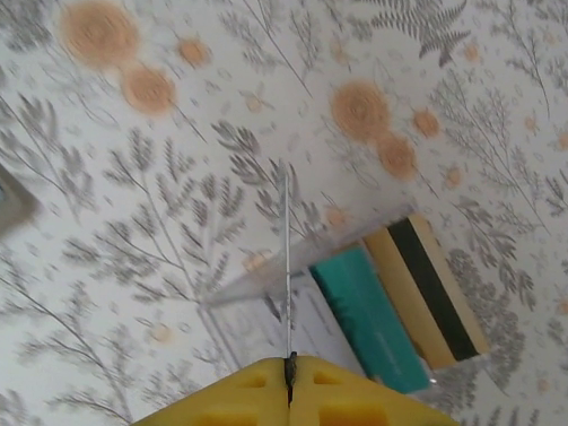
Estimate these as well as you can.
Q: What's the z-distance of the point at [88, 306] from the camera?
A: 23.2 cm
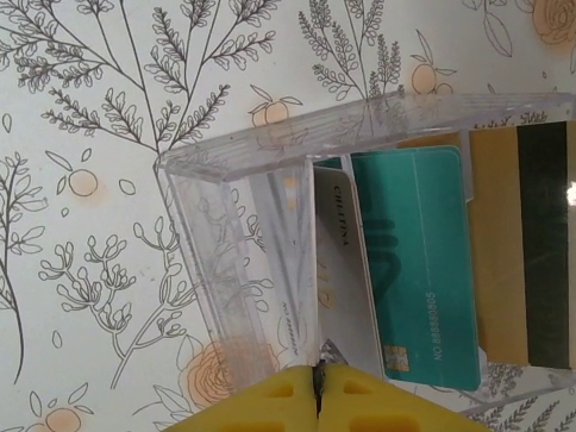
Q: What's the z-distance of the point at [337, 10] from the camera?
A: 16.2 cm
